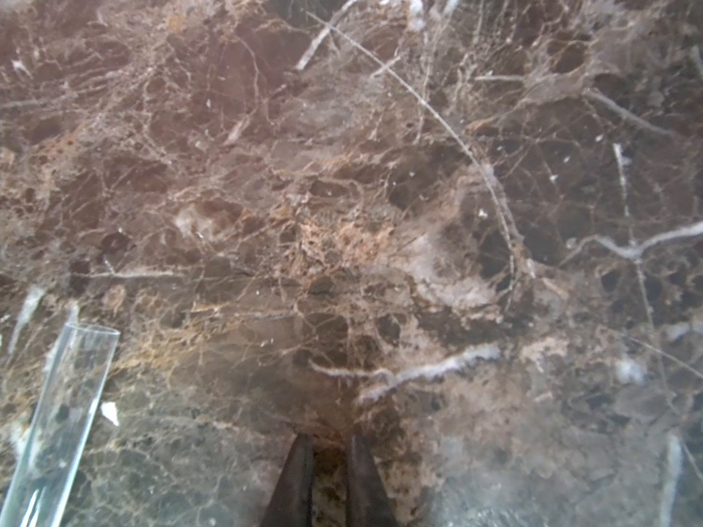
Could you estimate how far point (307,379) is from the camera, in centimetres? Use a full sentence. The depth of point (307,379) is 10.2 cm.
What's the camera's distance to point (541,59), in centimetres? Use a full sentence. Point (541,59) sits 12.8 cm from the camera.
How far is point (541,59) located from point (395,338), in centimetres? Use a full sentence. The segment joining point (541,59) and point (395,338) has a length of 11.5 cm.
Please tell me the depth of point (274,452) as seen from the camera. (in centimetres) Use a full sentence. Seen from the camera, point (274,452) lies at a depth of 9.7 cm.
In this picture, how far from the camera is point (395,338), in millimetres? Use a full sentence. Point (395,338) has a depth from the camera of 105 mm.
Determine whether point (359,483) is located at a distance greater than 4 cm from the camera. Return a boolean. true
